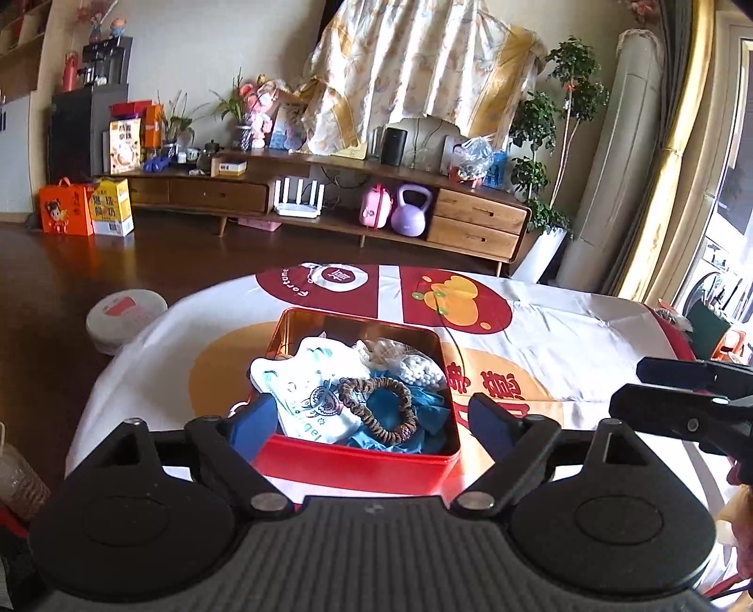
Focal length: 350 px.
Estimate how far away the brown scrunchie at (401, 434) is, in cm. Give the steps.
True size ≈ 6.9 cm
Edges: (360, 379), (412, 435)
Size in pixels = √((412 - 360)² + (435 - 379)²) = 76 px
Depth = focal length · true size / size in pixels = 350 · 6.9 / 76 = 31.8 cm
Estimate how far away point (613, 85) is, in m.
1.351
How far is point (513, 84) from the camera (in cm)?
153.5
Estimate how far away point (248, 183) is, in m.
1.622
